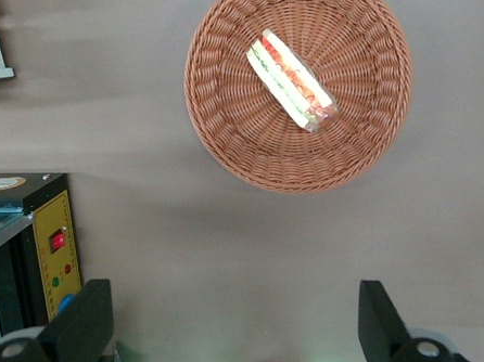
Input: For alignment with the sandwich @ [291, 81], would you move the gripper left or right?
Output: Right, that's it.
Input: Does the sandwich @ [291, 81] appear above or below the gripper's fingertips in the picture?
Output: The sandwich @ [291, 81] appears above the gripper's fingertips in the picture.
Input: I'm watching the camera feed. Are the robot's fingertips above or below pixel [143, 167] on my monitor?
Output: In the image, the robot's fingertips are below pixel [143, 167].
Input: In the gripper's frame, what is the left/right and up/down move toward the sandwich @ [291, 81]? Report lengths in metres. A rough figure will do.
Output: It's 0.04 metres right and 0.08 metres up.
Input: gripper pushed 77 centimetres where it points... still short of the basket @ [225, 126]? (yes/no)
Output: no
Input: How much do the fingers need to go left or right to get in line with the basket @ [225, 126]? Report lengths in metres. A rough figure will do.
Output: About 0.05 metres left, I think.
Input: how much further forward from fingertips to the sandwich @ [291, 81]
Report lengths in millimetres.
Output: Roughly 358 millimetres.
